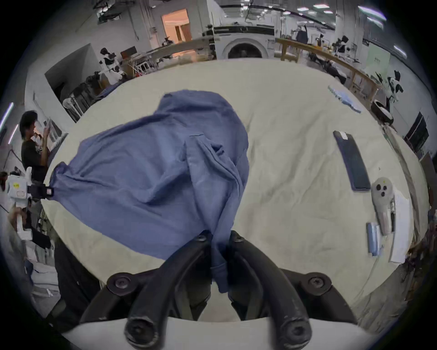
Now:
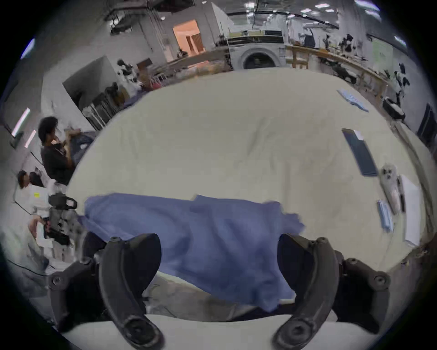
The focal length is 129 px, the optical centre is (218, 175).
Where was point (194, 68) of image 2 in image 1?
[177, 57]
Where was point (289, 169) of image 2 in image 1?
[265, 180]
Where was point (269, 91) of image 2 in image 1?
[251, 81]
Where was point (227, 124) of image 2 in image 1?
hidden
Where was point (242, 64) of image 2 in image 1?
[228, 54]
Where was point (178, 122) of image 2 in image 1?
[143, 113]
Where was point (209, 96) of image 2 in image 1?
[183, 84]
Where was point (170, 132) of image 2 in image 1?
hidden
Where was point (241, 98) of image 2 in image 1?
[217, 87]
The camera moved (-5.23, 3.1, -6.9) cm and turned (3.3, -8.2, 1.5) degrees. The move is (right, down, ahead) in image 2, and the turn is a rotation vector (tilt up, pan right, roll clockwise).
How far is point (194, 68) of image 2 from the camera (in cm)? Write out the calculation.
Match in image 1: (177, 57)
Lens distortion: too large to triangulate
Estimated depth ≈ 155.9 cm
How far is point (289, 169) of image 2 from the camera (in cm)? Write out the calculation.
Match in image 1: (265, 180)
Lens distortion: too large to triangulate
Estimated depth ≈ 26.2 cm
